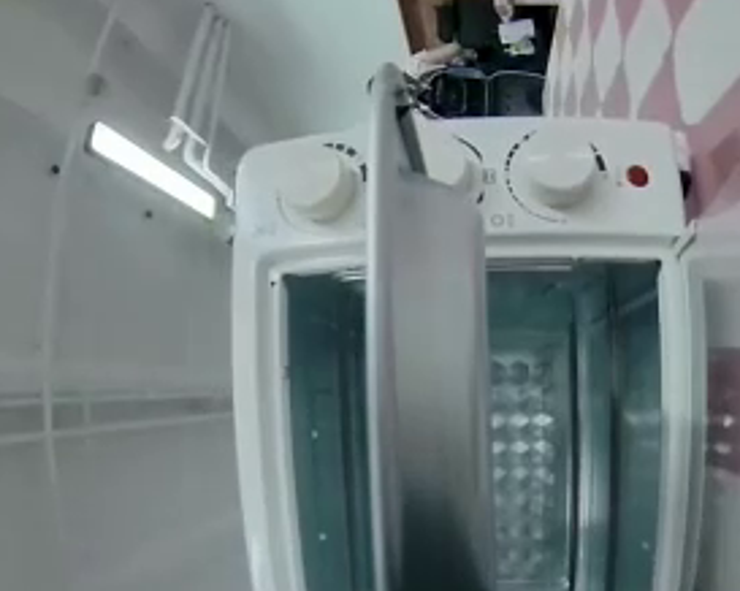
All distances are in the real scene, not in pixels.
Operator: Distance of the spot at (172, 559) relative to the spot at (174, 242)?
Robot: 2.73 m.
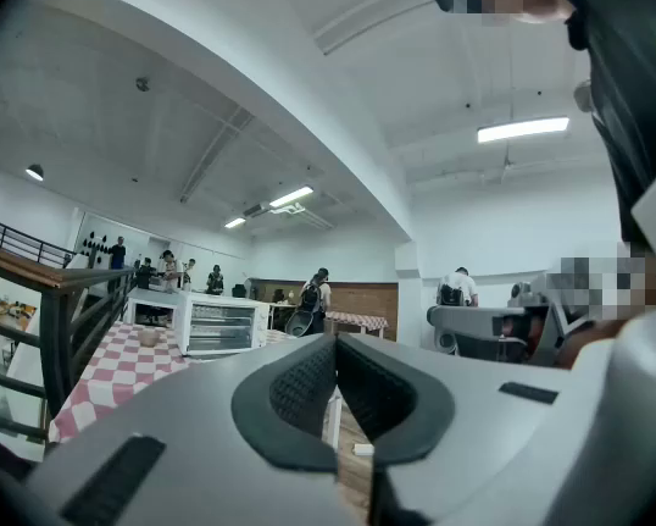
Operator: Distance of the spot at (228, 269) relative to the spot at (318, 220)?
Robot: 3.94 m.
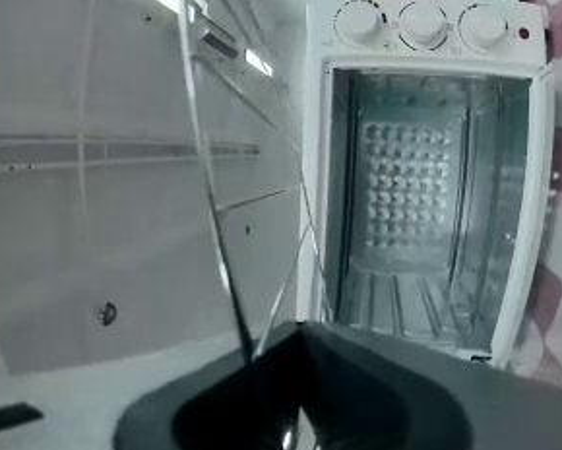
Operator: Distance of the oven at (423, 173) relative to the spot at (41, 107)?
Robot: 2.84 m.
